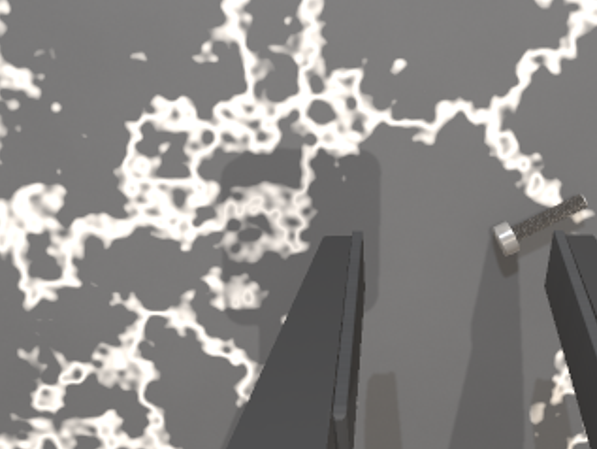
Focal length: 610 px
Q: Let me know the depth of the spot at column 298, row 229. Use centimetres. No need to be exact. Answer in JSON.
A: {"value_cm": 15}
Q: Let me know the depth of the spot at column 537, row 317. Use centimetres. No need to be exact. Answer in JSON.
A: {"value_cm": 15}
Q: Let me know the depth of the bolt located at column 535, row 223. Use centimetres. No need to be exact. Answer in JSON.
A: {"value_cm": 14}
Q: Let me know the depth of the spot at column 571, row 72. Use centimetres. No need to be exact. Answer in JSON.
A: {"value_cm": 13}
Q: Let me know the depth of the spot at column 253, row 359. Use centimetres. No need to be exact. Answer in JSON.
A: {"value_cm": 16}
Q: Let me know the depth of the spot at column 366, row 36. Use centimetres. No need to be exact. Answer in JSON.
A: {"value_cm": 13}
